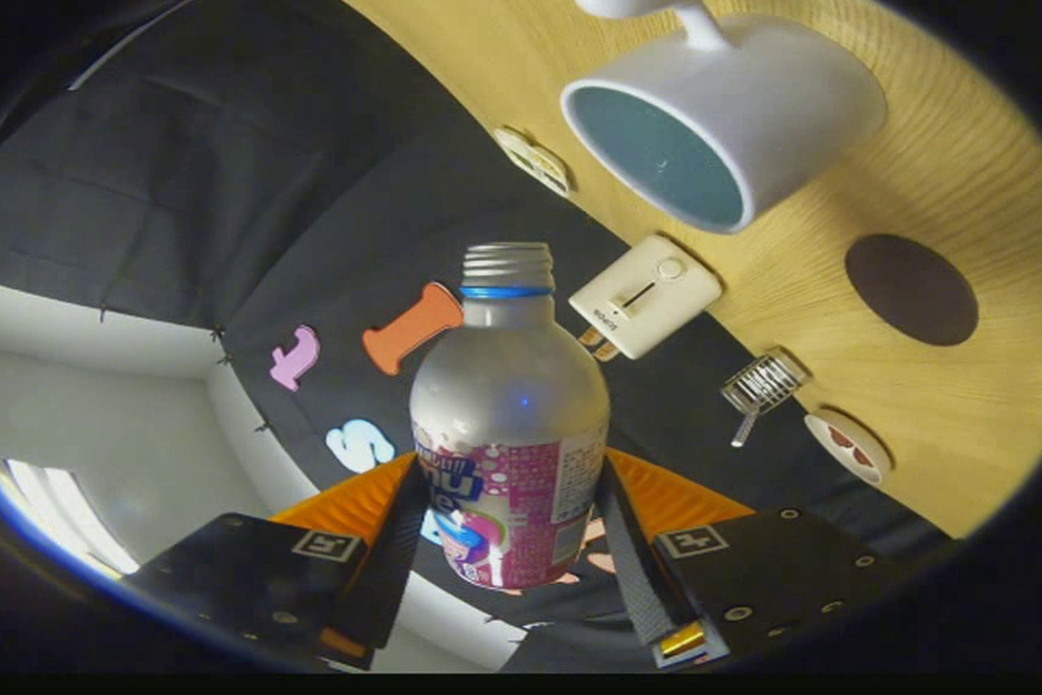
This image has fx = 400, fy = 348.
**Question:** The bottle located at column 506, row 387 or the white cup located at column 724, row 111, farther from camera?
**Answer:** bottle

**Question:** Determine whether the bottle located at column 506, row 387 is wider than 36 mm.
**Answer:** yep

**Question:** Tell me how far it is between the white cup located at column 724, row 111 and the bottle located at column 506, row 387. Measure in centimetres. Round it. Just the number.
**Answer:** 10

